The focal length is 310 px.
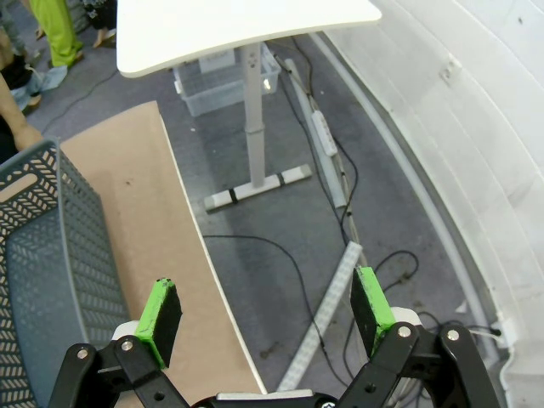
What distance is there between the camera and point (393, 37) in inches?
46.03

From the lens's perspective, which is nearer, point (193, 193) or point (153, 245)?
point (153, 245)

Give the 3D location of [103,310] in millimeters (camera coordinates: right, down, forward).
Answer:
(-167, 97, 267)

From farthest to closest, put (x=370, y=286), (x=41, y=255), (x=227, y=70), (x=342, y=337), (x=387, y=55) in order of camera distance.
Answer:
(x=227, y=70) > (x=387, y=55) > (x=342, y=337) > (x=41, y=255) > (x=370, y=286)

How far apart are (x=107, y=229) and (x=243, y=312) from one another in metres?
0.908

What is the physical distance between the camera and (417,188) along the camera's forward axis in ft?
4.526

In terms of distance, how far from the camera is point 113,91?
64.50 inches

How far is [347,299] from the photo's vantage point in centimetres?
119.6

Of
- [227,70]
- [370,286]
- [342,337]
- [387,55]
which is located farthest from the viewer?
[227,70]

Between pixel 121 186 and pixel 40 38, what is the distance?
2.928 metres

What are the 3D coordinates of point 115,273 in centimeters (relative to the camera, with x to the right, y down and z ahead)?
(-19.2, 7.4, 34.4)

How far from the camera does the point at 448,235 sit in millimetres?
1271

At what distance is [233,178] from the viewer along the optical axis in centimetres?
141.3

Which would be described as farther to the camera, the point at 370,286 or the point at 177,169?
the point at 177,169

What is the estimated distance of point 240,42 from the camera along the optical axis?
0.528m

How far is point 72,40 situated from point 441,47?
2.212 metres

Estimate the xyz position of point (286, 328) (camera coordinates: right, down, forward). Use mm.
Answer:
(61, 456, 1167)

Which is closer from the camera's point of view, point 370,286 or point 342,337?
point 370,286

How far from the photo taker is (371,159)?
1.448m

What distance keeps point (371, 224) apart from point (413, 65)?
0.736m

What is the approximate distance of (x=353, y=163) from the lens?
4.717ft

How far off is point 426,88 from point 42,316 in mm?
1426

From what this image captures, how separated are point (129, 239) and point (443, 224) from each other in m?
1.349
